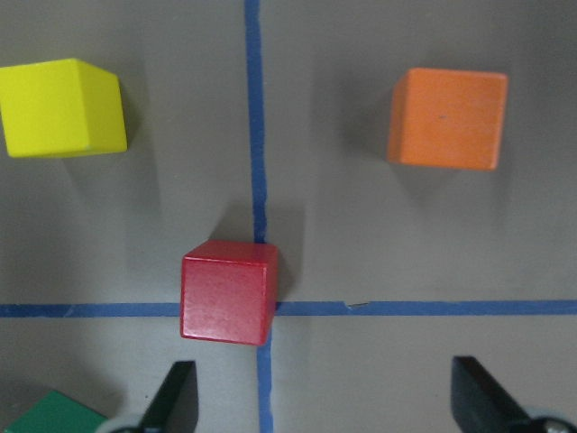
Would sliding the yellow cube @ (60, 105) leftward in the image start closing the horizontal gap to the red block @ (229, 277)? No
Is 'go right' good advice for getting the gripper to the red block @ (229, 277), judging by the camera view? No
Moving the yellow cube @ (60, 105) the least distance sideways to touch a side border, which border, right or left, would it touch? Left
